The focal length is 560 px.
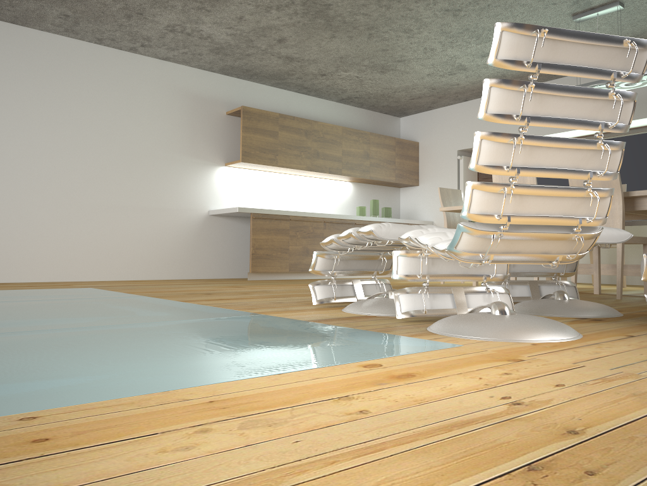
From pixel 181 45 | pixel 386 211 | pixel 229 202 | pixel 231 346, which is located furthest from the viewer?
pixel 386 211

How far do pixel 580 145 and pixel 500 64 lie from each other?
394mm

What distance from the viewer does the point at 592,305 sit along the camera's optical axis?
2.72 meters

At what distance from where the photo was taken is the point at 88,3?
16.0 feet

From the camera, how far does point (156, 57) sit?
20.3 ft

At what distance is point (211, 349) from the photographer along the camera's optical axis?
1616 millimetres

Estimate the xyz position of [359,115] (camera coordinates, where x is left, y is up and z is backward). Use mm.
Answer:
(-532, 1618, -8200)

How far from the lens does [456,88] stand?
7.23m

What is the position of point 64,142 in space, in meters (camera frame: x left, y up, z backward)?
(2.58, 0.83, -5.58)

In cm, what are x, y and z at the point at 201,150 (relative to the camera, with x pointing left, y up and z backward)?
(143, 88, -654)

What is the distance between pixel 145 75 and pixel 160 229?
1690mm

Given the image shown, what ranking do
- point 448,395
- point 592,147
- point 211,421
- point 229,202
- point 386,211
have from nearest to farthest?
point 211,421, point 448,395, point 592,147, point 229,202, point 386,211

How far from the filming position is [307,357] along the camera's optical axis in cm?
151

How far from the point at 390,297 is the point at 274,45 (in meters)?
3.81

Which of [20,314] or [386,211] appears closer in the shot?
[20,314]

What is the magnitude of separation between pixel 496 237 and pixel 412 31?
406 centimetres

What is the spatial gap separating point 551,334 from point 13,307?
249cm

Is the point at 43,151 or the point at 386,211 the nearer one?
the point at 43,151

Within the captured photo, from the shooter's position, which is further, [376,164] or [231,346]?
[376,164]

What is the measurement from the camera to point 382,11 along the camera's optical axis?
16.3 feet

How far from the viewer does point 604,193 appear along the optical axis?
189cm

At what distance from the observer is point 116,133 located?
592 centimetres

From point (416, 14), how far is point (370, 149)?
9.41 feet
